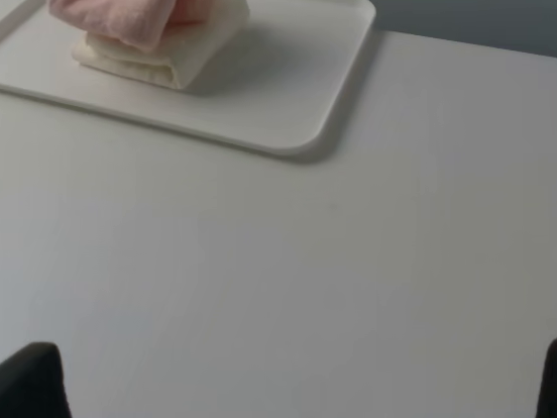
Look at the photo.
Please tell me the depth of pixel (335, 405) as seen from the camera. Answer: 37.3 centimeters, roughly.
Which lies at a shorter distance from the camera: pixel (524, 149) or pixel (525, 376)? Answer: Pixel (525, 376) is in front.
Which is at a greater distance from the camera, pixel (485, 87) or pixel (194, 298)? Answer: I'd go with pixel (485, 87).
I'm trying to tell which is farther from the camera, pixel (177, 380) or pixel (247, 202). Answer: Pixel (247, 202), by depth.
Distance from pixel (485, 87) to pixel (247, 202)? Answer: My estimate is 25.1 centimeters.
